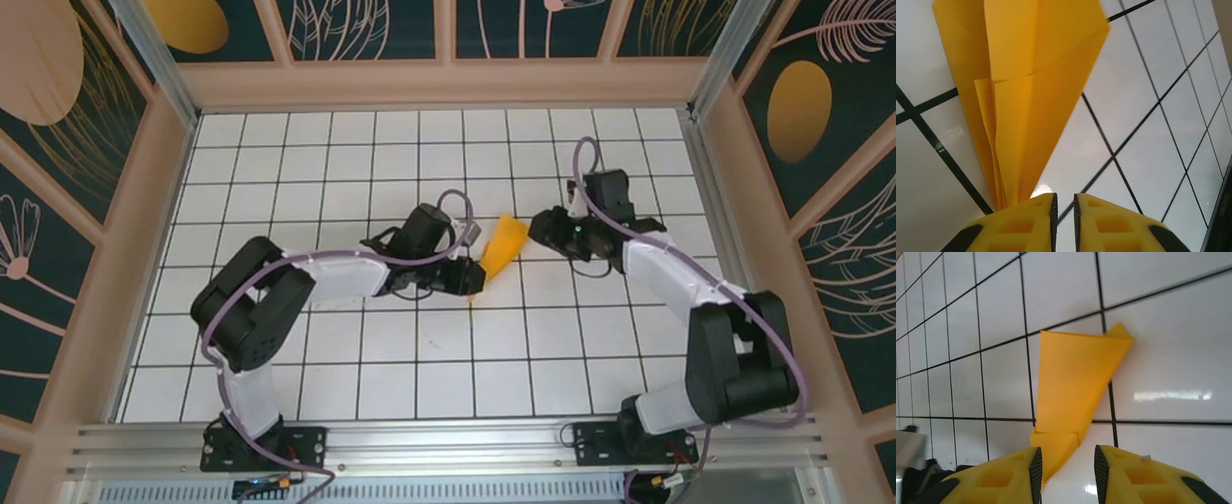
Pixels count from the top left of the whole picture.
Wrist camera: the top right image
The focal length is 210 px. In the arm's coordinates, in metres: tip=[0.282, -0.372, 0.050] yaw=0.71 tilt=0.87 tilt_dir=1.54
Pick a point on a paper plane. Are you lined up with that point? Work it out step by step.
Paper plane: pixel (1027, 94)
Where the gripper would land if lowered vertically: (1027, 192)
Offset right in the image ≈ -0.006 m
Offset up in the image ≈ 0.056 m
Image right, in the arm's axes = (cos(yaw), sin(yaw)) = (cos(0.71), sin(0.71)) = (0.758, 0.652)
Image up, in the arm's axes = (-sin(yaw), cos(yaw)) = (-0.652, 0.758)
Move = offset right · image right + offset up · image up = -0.006 · (0.758, 0.652) + 0.056 · (-0.652, 0.758) = (-0.041, 0.039) m
New position = tip + move = (0.282, -0.372) + (-0.041, 0.039) = (0.241, -0.333) m
Length of the move = √((-0.041)² + 0.039²) = 0.057 m
Lined up (within 0.02 m)? 0.057 ≥ 0.02, so no
